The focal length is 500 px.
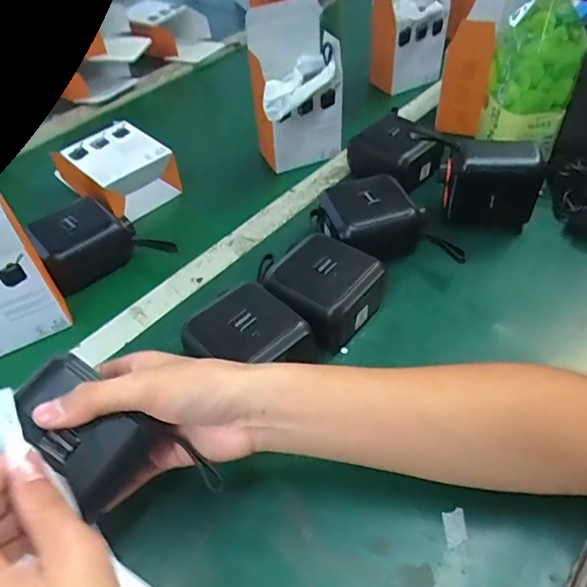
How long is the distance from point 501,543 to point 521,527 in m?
0.02

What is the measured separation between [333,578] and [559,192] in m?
0.48

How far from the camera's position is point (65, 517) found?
0.837ft

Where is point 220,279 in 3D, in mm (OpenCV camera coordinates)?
(-81, -16, 553)

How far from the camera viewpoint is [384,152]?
1.991 ft

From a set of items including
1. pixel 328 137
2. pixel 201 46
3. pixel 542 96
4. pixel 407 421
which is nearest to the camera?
pixel 407 421

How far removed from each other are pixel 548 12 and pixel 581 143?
15.9 centimetres

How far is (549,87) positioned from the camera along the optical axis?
1.764ft

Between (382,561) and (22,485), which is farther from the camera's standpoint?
(382,561)

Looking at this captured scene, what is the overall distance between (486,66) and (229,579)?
0.59 meters

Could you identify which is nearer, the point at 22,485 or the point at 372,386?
the point at 22,485

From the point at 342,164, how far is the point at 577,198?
0.922ft

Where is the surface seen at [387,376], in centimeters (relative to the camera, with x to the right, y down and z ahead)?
(6.4, 5.6, 34.4)

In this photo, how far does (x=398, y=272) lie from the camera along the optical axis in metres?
0.52

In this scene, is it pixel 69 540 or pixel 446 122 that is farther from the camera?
pixel 446 122

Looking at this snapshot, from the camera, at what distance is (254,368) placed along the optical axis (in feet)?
1.10

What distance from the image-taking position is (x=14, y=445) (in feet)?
0.90

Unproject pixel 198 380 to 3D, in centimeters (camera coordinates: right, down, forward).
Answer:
(-6.0, 5.5, 32.0)

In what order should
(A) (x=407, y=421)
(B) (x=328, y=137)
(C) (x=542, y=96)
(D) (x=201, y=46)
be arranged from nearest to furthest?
(A) (x=407, y=421) < (C) (x=542, y=96) < (B) (x=328, y=137) < (D) (x=201, y=46)

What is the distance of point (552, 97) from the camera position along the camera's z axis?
1.806ft

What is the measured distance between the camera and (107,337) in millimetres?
494

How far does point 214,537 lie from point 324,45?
0.56m

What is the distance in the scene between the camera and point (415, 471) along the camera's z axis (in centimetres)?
34.2
